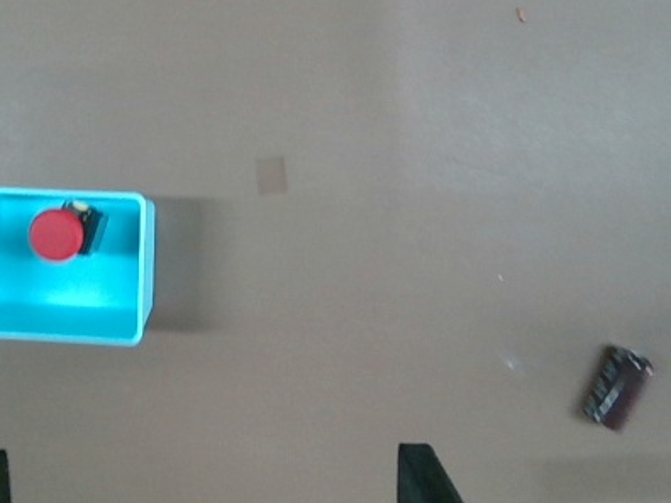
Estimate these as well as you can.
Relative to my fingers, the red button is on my left.
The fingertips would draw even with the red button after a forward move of 0.30 metres.
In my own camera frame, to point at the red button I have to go up.
